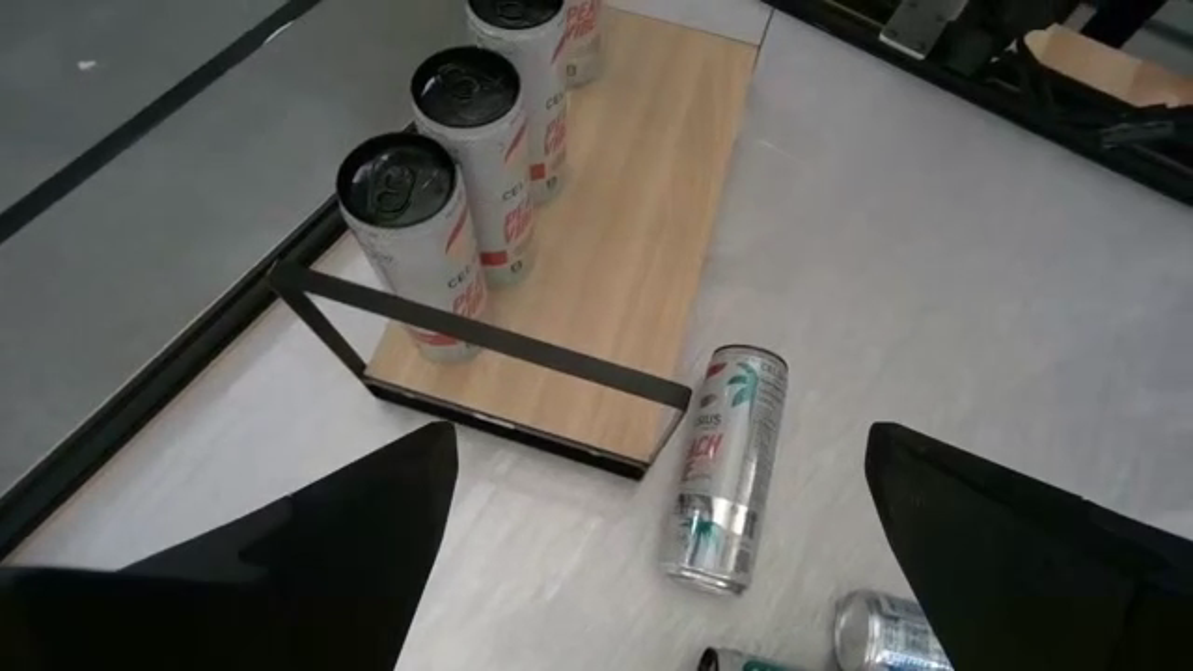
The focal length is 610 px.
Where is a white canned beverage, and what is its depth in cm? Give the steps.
Position in the image: (399, 183)
Opposite edges: (359, 241), (468, 218)
Apparent size = √((468 - 359)² + (241 - 218)²) = 111 px
True size ≈ 5.1 cm
Distance from the camera = focal length · true size / apparent size = 610 · 5.1 / 111 = 28.0 cm
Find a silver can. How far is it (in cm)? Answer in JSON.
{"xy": [884, 640], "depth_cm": 34.7}
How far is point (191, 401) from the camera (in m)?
0.43
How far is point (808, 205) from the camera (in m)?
0.54
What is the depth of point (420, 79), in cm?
30.1
